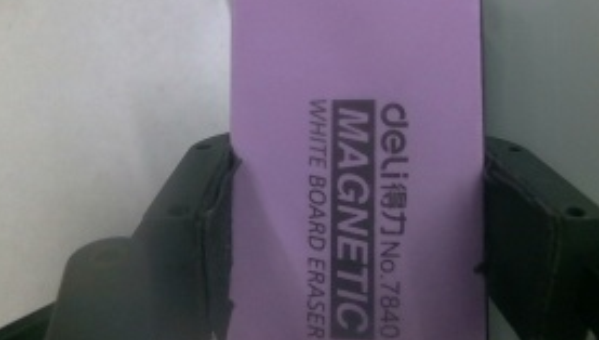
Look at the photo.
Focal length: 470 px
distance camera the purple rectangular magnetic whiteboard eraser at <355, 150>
approx. 8.0 centimetres
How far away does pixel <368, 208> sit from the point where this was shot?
approx. 8.1 centimetres
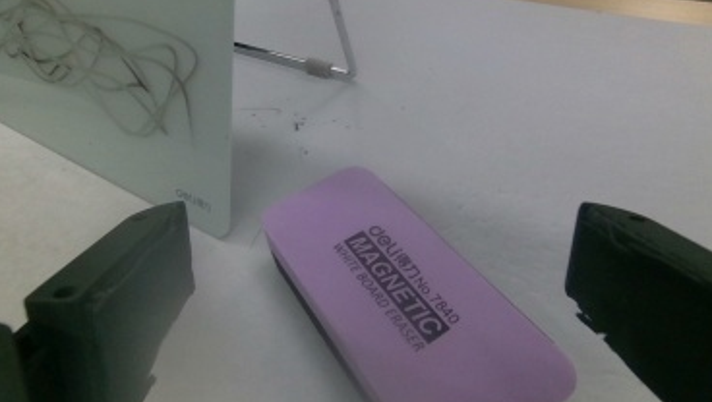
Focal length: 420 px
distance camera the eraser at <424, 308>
approx. 13.1 centimetres
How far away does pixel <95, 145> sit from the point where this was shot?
approx. 21.3 centimetres
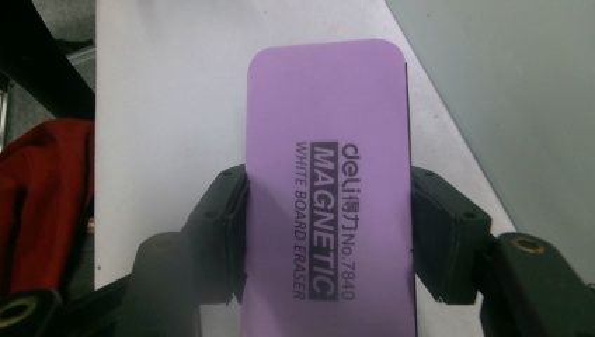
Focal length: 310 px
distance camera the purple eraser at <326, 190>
approx. 7.9 centimetres
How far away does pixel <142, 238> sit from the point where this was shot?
approx. 14.9 centimetres
